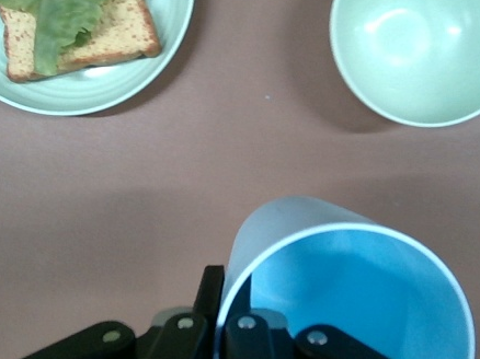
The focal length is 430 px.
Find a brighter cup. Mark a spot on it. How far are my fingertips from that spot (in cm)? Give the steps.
Where the fingertips would meet: at (226, 306), depth ≈ 16.4 cm
Brighter cup: at (323, 266), depth ≈ 20.1 cm
Forward = object depth − fingertip depth = 20.1 − 16.4 = 3.7 cm
Right of the fingertips ≈ 4.4 cm
Down from the fingertips ≈ -0.5 cm
Straight-line distance = √(forward² + right² + down²) = √(3.7² + 4.4² + (-0.5)²) = 5.8 cm
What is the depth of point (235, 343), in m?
0.108
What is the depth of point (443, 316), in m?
0.141
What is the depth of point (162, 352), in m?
0.099
